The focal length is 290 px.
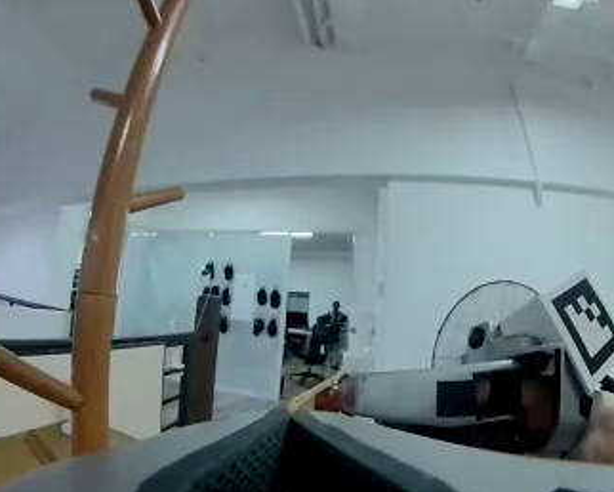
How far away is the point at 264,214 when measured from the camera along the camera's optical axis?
3.968 m

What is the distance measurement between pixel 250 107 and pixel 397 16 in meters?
1.361

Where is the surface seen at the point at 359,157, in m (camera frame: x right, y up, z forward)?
(0.358, 0.604, 1.928)

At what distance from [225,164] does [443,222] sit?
62.64 inches

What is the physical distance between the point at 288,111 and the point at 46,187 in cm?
277.3

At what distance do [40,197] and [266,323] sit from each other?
10.473 ft

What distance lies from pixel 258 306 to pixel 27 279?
3.042m

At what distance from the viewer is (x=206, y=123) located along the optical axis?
7.399ft

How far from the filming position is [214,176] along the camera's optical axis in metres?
2.116

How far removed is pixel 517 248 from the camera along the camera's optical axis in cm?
164.8

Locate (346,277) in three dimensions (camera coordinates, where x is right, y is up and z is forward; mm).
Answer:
(679, -539, 4938)

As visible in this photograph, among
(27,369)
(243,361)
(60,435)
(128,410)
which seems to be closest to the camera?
(27,369)

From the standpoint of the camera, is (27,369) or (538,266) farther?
(538,266)

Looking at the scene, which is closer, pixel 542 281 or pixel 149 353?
pixel 149 353

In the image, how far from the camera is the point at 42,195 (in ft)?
8.192

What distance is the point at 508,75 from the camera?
186.9cm

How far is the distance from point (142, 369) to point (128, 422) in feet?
0.842

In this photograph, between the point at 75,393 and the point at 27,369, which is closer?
the point at 27,369

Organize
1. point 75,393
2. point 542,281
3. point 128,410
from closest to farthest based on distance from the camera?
1. point 75,393
2. point 128,410
3. point 542,281

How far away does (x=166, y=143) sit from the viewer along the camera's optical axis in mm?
2291

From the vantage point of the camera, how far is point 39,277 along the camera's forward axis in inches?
101.93

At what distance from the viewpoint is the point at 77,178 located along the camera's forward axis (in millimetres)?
2381

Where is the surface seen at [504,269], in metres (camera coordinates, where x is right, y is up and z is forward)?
(1.242, -0.132, 1.639)
